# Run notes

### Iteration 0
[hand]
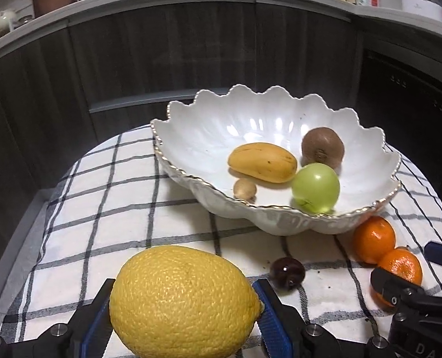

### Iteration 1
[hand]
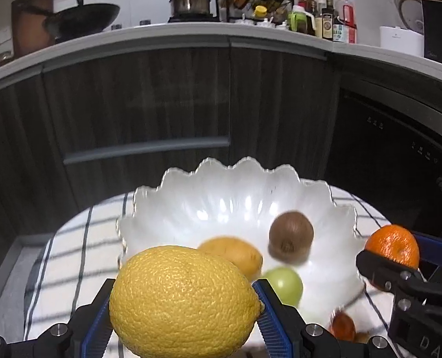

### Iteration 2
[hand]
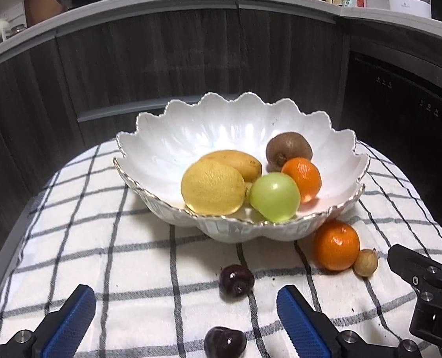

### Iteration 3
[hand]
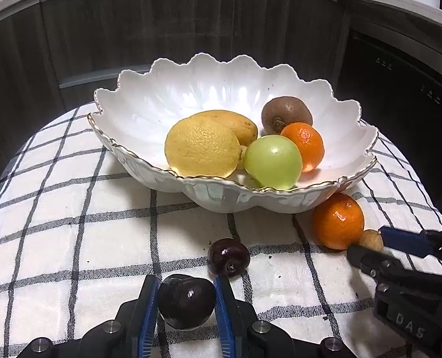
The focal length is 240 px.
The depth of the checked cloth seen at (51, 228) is 16.4 cm.
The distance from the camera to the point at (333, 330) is 12.7 cm.
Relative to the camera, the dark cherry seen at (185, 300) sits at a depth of 9.3 cm.
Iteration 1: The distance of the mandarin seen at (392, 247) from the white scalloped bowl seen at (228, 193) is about 26.5 cm.
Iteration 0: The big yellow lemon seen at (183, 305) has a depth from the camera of 7.0 cm.
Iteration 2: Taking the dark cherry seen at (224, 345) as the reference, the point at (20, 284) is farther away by 3.7 cm.
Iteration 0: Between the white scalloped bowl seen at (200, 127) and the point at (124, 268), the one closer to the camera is the point at (124, 268).
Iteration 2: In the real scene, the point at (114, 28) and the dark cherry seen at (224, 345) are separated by 83.7 cm, point to point.
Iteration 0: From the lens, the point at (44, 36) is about 54.5 cm away.
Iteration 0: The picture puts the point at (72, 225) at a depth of 21.9 cm.
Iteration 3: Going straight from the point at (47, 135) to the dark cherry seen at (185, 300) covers 32.1 cm.
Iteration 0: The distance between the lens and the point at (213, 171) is 28.9 cm.
